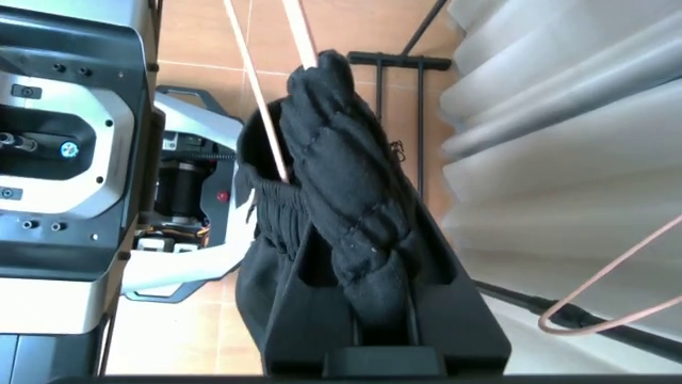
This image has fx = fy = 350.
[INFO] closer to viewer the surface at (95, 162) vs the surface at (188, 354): surface at (95, 162)
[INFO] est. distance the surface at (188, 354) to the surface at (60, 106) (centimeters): 107.7
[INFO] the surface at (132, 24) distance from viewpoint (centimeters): 36.5
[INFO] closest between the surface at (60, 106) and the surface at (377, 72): surface at (60, 106)
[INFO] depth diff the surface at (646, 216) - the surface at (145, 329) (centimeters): -63.3
